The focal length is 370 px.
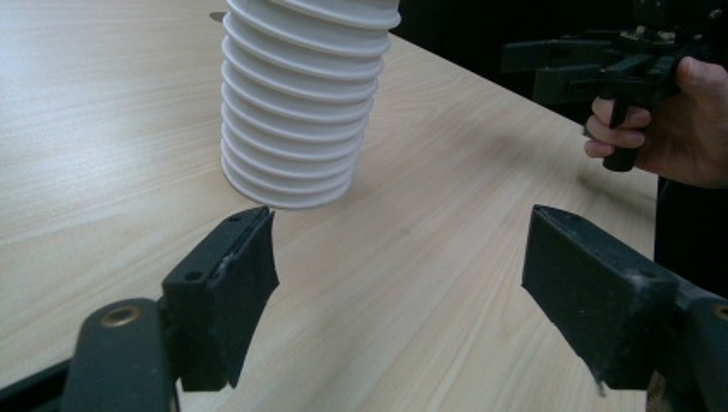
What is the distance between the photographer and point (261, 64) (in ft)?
0.572

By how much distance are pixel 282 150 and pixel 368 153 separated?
0.109m

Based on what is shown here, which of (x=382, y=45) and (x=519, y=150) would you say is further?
(x=519, y=150)

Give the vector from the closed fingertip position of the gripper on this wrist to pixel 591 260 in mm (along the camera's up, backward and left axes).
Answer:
(-3, 40, -35)

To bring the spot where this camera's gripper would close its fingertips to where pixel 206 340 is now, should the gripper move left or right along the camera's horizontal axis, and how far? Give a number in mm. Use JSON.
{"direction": "left", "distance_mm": 39}

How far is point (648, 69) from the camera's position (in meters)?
0.253

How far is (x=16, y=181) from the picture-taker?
191 mm

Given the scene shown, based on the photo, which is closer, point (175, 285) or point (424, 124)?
point (175, 285)

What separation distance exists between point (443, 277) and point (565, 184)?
20.4 cm

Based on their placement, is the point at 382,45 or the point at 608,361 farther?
the point at 382,45

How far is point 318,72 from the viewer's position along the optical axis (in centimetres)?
17.5

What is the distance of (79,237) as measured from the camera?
0.175 metres

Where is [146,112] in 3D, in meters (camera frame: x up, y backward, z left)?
(0.068, -0.267, 0.157)

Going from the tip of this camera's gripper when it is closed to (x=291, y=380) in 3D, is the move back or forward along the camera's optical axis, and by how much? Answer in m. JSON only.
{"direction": "forward", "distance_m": 0.037}

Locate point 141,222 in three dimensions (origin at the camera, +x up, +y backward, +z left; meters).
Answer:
(-0.008, -0.191, 0.115)

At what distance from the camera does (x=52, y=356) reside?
135 mm

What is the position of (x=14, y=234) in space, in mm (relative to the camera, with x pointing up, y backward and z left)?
(-13, -168, 159)

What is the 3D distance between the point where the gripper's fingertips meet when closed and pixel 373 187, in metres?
0.154

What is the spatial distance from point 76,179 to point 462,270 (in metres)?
0.223

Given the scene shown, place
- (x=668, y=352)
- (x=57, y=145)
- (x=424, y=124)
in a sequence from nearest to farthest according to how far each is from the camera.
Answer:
1. (x=668, y=352)
2. (x=57, y=145)
3. (x=424, y=124)

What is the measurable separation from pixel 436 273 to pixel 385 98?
0.236 m

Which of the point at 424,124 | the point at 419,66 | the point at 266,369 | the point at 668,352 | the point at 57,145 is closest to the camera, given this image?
the point at 668,352

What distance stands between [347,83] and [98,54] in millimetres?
256

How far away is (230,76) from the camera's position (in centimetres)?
19.0

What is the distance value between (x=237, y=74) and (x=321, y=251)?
4.00 inches

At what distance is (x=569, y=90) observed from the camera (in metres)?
0.253

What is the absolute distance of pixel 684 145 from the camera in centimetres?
30.6
